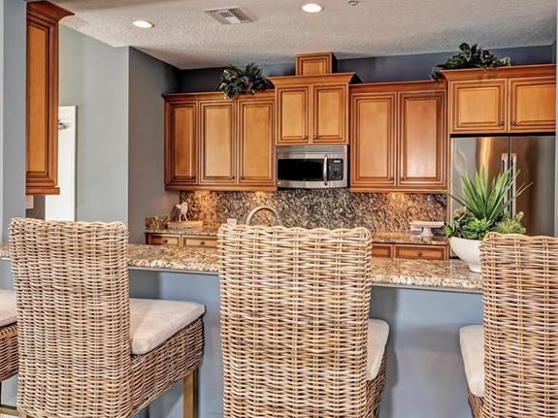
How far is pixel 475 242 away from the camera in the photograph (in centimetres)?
157

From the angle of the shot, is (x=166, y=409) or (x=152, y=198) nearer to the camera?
(x=166, y=409)

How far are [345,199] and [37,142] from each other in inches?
112

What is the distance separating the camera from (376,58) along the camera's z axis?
179 inches

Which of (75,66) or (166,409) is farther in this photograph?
(75,66)

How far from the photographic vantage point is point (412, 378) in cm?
188

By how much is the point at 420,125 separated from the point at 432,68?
63 cm

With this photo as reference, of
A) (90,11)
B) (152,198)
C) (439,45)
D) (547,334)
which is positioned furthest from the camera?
(152,198)

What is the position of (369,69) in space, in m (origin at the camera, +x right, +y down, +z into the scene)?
(0.90, -1.38, 4.59)

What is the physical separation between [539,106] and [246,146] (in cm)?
266

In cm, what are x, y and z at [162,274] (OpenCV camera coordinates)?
(-52, 30, 226)

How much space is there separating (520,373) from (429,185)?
10.4ft

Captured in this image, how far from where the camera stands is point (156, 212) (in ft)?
16.4

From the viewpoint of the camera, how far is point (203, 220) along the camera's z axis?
17.3 feet

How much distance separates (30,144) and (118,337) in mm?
1729

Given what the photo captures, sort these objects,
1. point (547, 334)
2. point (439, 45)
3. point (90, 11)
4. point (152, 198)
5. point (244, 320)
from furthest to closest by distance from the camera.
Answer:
point (152, 198)
point (439, 45)
point (90, 11)
point (244, 320)
point (547, 334)

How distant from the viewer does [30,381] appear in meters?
1.72

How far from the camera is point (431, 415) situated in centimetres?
186

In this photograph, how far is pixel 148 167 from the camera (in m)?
4.84

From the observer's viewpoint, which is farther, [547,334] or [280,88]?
[280,88]

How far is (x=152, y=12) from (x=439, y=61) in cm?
256

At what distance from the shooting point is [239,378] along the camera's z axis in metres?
1.45

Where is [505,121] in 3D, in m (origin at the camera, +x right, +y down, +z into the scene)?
(1.82, -0.70, 3.65)
